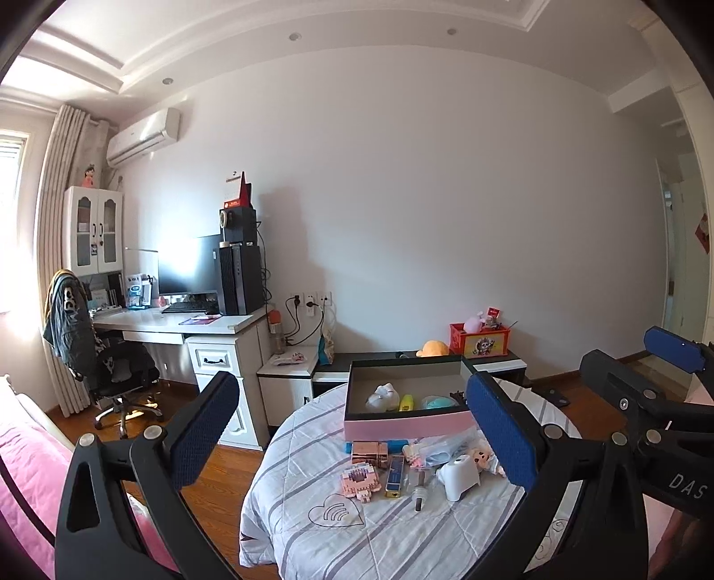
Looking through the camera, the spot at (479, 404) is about 0.1 metres away.
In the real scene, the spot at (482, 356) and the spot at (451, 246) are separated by 0.7 metres, point to point.
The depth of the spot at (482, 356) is 1.4 metres.
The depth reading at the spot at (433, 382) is 0.6 metres.
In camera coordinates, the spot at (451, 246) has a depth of 1.6 metres.
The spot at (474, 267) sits 1.6 metres from the camera.
